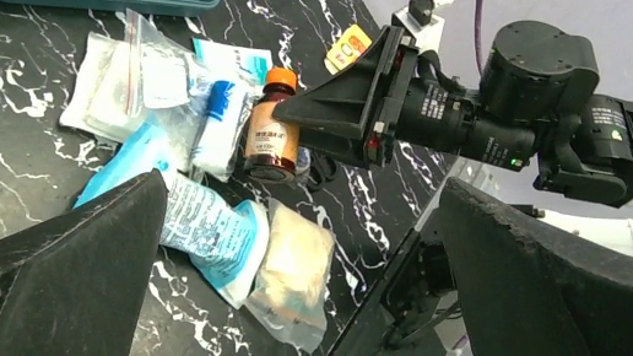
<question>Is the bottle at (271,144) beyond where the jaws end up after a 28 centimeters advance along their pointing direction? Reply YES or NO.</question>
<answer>NO</answer>
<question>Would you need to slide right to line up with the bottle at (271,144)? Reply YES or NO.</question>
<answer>NO</answer>
